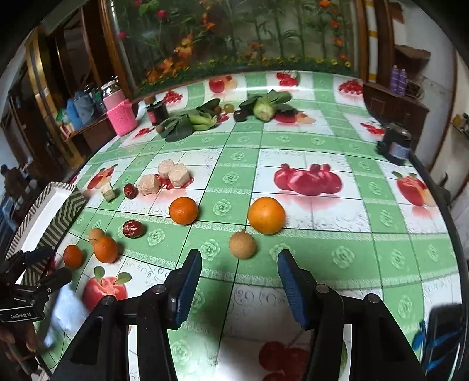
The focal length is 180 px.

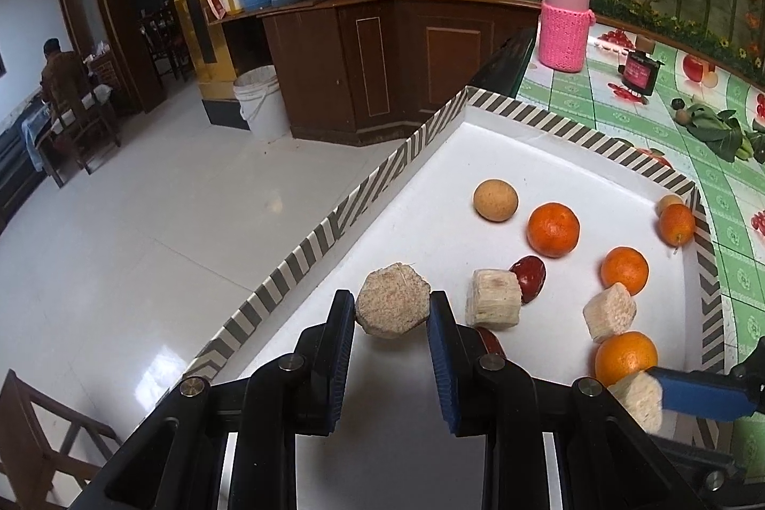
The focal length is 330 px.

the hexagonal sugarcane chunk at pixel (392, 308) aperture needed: 2.8 centimeters
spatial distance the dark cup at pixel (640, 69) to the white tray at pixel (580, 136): 30.1 centimeters
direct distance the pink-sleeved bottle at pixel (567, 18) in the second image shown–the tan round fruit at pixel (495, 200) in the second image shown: 36.8 centimeters
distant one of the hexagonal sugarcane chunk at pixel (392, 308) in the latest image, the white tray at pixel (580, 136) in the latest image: the white tray
